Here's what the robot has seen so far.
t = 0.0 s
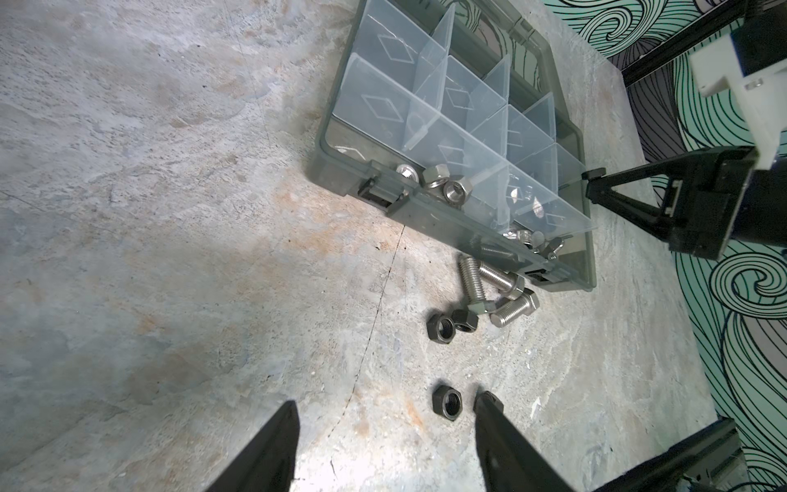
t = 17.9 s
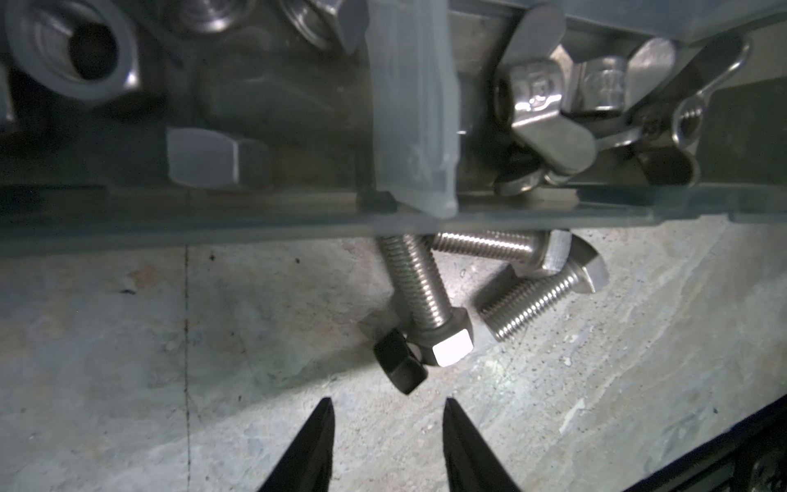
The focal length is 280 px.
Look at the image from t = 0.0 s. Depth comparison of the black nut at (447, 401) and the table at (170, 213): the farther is the black nut.
